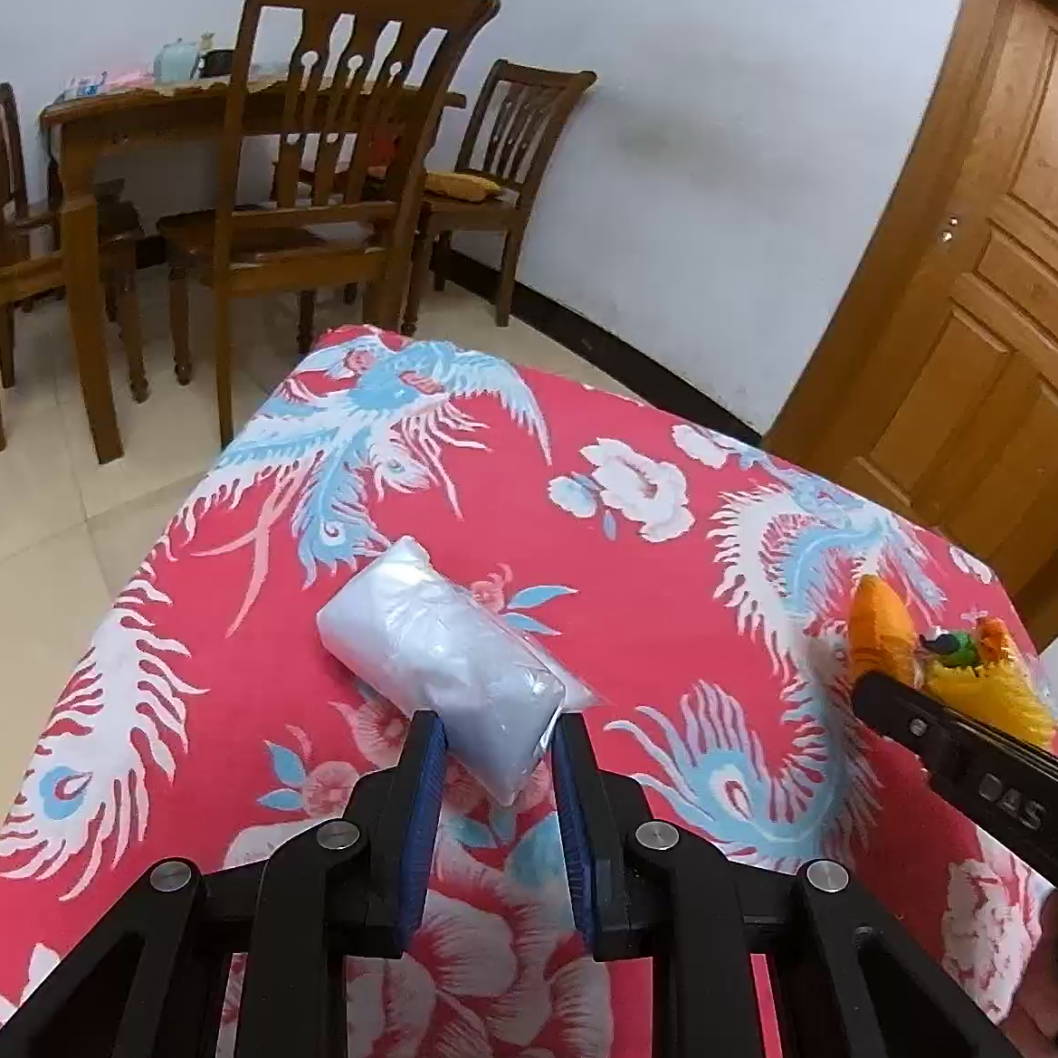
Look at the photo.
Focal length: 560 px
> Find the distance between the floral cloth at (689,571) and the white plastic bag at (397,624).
Roughly 14.7 cm in a straight line.
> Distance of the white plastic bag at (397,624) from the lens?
That's 13.4 cm.
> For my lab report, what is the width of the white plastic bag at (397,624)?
It's about 3.2 cm across.
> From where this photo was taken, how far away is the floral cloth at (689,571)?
23.4 cm or so.
